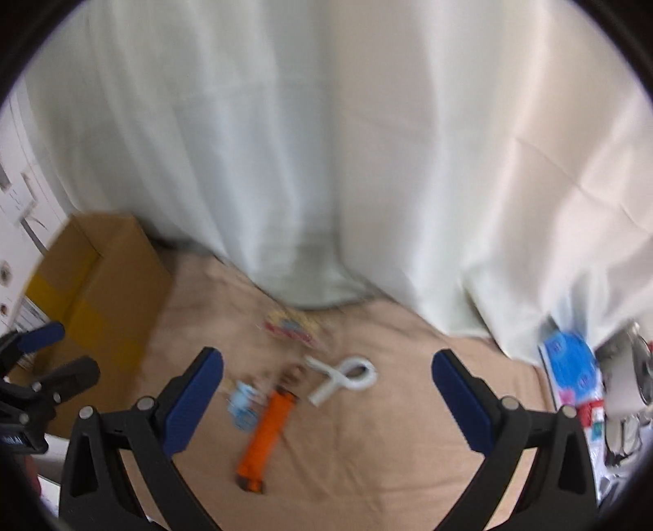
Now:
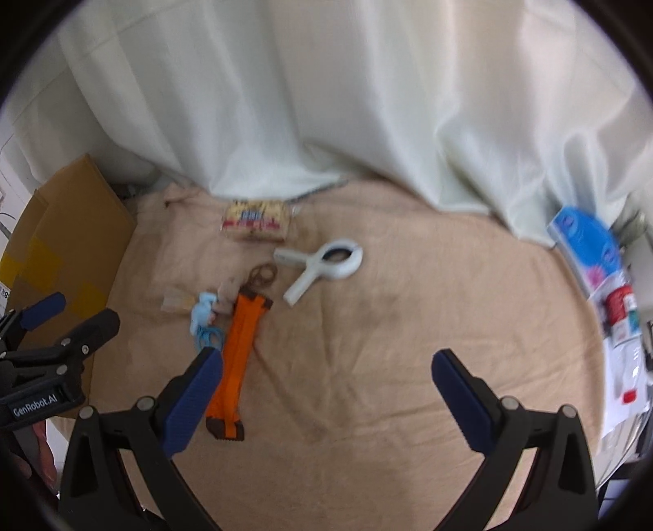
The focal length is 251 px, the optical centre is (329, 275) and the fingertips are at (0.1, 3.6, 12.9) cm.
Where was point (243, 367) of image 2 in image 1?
[271, 443]
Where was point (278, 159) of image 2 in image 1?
[317, 270]
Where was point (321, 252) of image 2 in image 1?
[344, 366]
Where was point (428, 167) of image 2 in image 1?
[444, 299]
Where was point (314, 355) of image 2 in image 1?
[327, 444]
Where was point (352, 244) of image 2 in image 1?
[369, 364]
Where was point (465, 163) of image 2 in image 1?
[478, 297]
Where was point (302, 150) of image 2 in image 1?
[339, 268]
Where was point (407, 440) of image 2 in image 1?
[383, 508]
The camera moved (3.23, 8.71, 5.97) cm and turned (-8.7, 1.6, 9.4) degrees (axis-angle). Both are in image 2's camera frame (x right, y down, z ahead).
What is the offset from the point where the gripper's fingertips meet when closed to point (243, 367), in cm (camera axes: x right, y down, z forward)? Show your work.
Same point in image 1: (271, 443)
Lens distortion: noticeable, but triangulation still works here
Corrected for the turn = (271, 443) rotated by (8.7, -1.6, -9.4) degrees = (292, 400)
Shift in x = 292 - 243 = 49 px
Pixels from centre = 292 - 329 = -37 px
Depth = (focal length · move right - pixels from centre · move ahead) / shift = (251 · 3.23 - (-37) · 5.97) / 49 = (810.73 - (-220.89)) / 49 = 1031.62 / 49 = 21.1 cm
Right of the camera ≈ -7.9 cm
Down from the camera ≈ 8.4 cm
Offset = (right, down, depth) - fingertips = (-7.9, 8.4, 21.1) - (0.1, 3.6, 12.9) = (-8.0, 4.8, 8.2) cm
Between the fingers? no
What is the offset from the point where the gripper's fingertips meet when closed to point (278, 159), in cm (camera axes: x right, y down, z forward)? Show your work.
Same point in image 1: (317, 270)
Lens distortion: too large to triangulate
Depth ≈ 30.6 cm
Right of the camera ≈ -6.9 cm
Down from the camera ≈ -15.6 cm
Offset = (right, down, depth) - fingertips = (-6.9, -15.6, 30.6) - (0.1, 3.6, 12.9) = (-7.0, -19.2, 17.7) cm
Between the fingers? no
